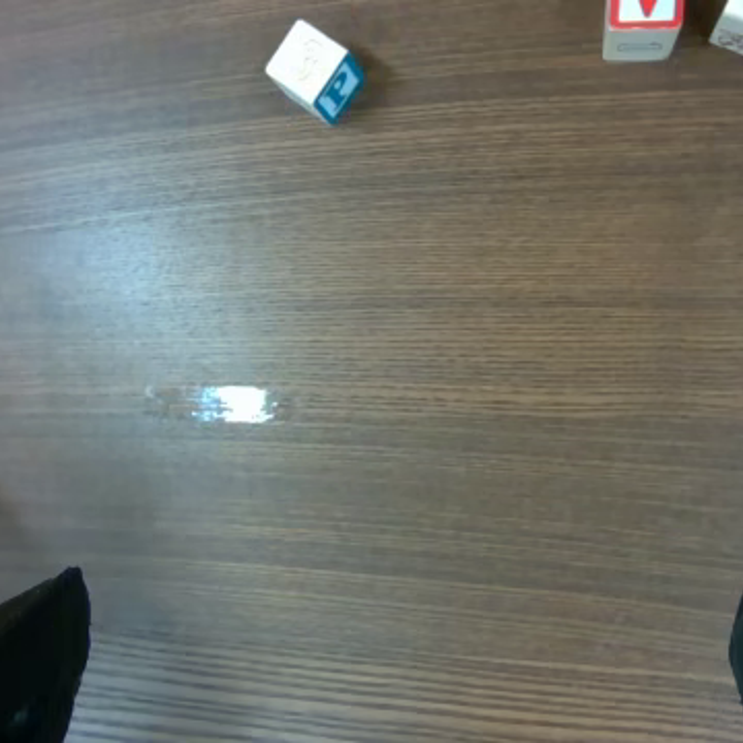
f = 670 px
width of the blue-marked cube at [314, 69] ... 4.1 centimetres.
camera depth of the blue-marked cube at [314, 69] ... 31.3 centimetres.
